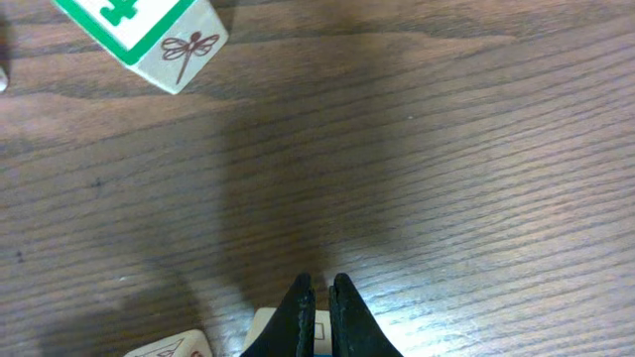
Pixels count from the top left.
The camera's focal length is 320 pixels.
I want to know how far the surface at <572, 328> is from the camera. 12.0 centimetres.
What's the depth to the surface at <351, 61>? 11.5 centimetres.
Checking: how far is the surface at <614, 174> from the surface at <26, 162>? 21.3 centimetres.
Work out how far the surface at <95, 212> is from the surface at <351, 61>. 10.5 centimetres.
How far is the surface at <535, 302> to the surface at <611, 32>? 10.4 centimetres.
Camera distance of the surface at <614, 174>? 11.9 centimetres.
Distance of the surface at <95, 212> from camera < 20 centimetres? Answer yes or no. Yes.
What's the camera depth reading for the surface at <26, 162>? 11.2 centimetres.
